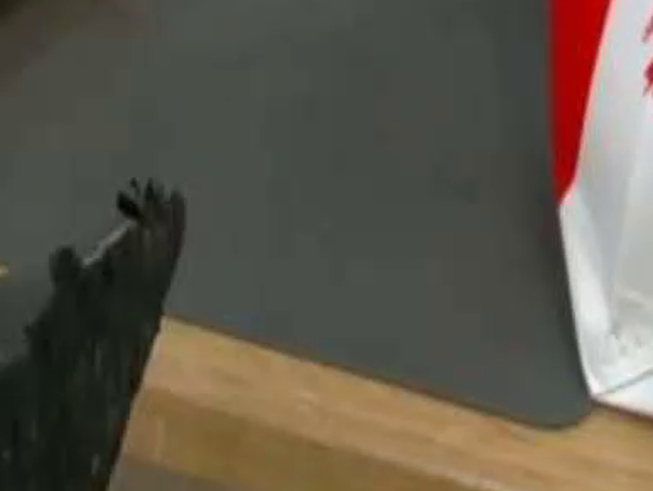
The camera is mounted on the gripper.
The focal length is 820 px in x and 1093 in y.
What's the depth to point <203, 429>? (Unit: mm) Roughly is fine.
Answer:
232
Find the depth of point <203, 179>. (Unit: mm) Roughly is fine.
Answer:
288
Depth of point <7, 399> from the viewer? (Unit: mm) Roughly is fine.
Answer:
87
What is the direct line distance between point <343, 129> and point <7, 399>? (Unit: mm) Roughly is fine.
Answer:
233
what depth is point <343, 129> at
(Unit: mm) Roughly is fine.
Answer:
313
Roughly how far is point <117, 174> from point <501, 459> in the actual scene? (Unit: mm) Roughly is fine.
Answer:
148
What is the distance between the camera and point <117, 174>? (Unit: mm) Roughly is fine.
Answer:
287
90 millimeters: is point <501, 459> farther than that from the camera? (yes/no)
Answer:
Yes
